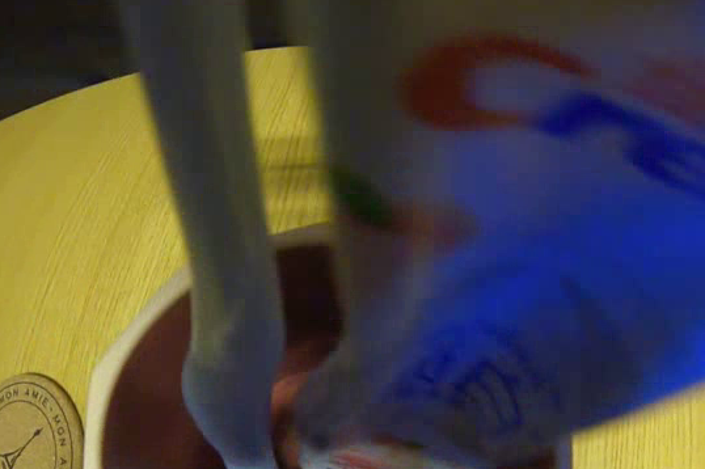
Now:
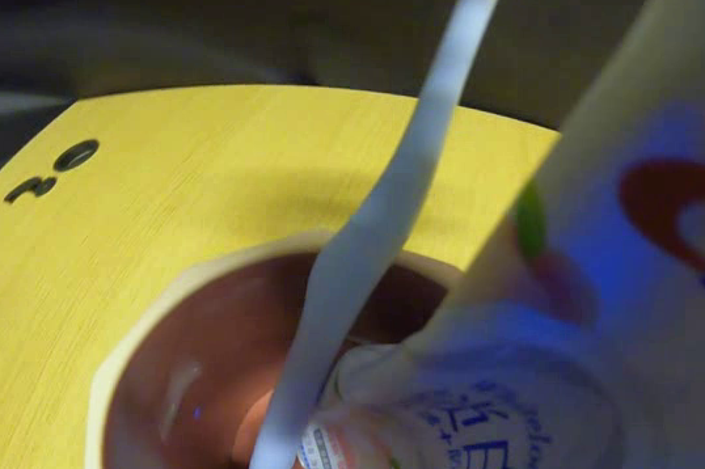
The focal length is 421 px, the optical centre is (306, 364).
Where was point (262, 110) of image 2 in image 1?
[57, 118]
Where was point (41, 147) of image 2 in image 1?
out of view
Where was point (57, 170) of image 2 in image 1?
out of view
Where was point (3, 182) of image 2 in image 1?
out of view
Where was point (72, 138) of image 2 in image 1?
out of view
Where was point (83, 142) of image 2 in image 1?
out of view
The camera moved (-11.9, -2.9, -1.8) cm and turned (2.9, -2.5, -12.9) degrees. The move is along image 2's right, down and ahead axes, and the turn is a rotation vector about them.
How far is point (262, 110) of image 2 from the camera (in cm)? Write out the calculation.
Match in image 1: (57, 118)
Lens distortion: too large to triangulate
Estimated depth: about 32.1 cm
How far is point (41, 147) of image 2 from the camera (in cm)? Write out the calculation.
Match in image 1: out of view, so can't triangulate
Estimated depth: about 36.4 cm
